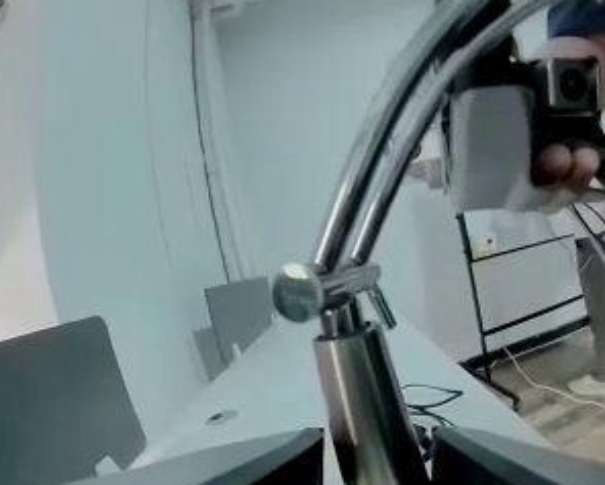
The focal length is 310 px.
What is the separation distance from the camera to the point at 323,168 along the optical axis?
6.110 ft

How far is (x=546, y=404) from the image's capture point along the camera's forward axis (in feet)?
4.197

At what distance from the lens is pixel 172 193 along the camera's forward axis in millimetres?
1153

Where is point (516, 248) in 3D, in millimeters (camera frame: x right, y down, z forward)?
(1390, 13, 1716)

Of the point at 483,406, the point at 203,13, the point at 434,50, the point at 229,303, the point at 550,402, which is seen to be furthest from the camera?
the point at 203,13

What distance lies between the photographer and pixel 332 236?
0.303 ft

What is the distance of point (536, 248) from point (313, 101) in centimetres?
179.4

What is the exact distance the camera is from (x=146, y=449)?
47.3cm

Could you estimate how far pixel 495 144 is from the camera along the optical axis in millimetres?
83

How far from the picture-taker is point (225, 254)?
1.561 m

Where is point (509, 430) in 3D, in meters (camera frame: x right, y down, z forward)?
(0.240, 0.229, 0.274)

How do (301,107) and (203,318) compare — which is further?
(301,107)

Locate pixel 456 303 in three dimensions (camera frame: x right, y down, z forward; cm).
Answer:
(98.9, 39.3, 180.2)

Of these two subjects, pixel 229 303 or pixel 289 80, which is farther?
pixel 289 80

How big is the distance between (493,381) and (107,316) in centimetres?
218.1

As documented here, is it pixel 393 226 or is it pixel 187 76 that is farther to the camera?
pixel 393 226

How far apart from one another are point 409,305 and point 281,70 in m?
1.692

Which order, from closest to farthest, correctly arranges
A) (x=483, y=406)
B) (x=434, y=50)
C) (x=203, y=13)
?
(x=434, y=50), (x=483, y=406), (x=203, y=13)

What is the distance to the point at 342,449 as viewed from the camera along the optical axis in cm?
8.8

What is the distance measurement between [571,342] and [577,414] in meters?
0.975

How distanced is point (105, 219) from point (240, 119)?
1.359 metres

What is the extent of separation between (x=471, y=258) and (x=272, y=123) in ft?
4.815

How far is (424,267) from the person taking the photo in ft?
5.972
